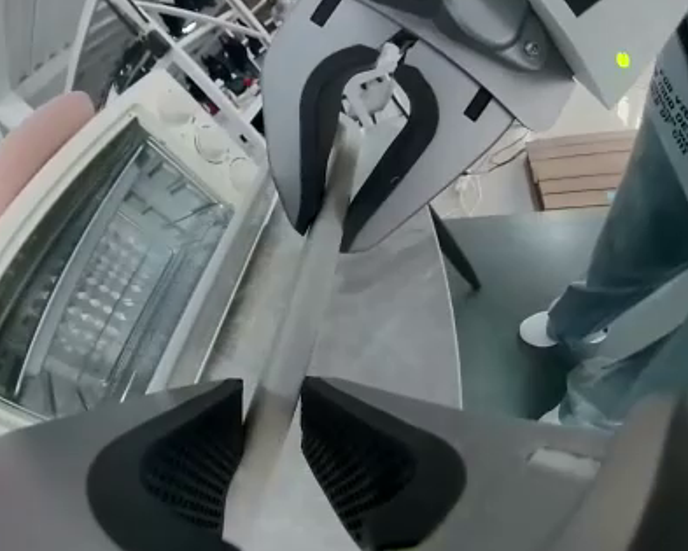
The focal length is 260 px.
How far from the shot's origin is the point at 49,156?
0.128 meters

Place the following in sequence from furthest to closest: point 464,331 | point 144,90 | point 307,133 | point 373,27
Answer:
point 464,331 → point 144,90 → point 307,133 → point 373,27

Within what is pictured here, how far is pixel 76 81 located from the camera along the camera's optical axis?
0.753m

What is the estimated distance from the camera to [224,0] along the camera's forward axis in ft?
2.756

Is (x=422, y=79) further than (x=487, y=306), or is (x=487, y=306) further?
(x=487, y=306)

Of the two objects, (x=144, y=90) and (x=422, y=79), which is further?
(x=144, y=90)

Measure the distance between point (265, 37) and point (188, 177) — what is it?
1332 mm

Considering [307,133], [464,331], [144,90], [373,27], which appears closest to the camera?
[373,27]

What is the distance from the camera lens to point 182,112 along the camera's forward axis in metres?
0.242

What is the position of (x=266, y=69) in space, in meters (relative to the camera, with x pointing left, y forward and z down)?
(0.025, 0.079, -0.078)

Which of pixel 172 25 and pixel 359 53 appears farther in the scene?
pixel 172 25

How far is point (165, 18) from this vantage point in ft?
2.927

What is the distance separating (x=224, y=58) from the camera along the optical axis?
1.206 m

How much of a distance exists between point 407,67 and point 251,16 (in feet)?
5.095

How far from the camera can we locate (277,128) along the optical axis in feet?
0.310

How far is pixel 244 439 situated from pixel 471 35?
0.175m

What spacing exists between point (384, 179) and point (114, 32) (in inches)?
73.31

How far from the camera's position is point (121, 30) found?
77.0 cm

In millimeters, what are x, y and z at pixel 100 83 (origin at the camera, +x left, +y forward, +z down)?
(1720, 1098, -1427)

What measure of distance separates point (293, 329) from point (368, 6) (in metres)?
0.126

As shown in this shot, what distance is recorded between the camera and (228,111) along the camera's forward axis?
0.900 metres

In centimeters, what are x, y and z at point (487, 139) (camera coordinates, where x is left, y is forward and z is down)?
(-5.6, 8.9, -4.8)

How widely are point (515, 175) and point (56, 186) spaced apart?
183.5cm
